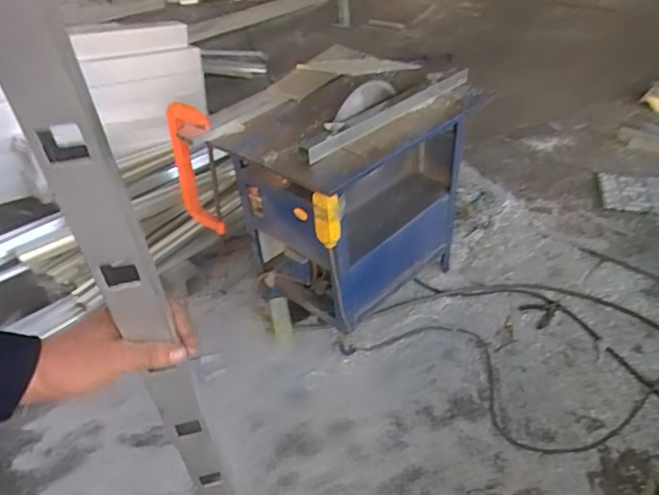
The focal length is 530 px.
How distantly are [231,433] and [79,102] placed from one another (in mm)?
1163

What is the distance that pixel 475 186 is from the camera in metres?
2.059

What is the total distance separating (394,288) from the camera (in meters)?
1.611

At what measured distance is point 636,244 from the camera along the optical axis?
70.01 inches

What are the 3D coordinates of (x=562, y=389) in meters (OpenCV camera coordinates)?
(0.619, 0.377, 1.420)

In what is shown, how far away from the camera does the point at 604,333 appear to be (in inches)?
60.36

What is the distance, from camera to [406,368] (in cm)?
150.8

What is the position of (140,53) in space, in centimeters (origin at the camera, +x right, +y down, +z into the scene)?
(-75.1, -77.0, 212.3)

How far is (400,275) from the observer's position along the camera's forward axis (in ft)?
5.274

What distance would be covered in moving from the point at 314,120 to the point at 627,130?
1.504 meters

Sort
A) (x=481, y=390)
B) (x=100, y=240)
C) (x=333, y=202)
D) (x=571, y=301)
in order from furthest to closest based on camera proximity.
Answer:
(x=571, y=301) → (x=481, y=390) → (x=333, y=202) → (x=100, y=240)

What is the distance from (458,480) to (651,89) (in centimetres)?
199.4

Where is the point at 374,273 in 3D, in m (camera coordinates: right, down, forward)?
(0.126, 0.071, 1.485)

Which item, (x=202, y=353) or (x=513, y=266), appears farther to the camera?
(x=513, y=266)

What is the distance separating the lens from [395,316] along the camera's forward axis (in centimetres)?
161.8

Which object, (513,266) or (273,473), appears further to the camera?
(513,266)

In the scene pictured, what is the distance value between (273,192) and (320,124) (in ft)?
0.686

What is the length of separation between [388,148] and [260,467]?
82.4 centimetres

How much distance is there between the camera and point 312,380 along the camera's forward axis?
1479 mm

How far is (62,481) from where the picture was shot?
1313 millimetres

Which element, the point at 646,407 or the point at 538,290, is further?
the point at 538,290

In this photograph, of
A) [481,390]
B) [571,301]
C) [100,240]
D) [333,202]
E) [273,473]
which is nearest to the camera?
[100,240]

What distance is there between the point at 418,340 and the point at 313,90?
76.7cm
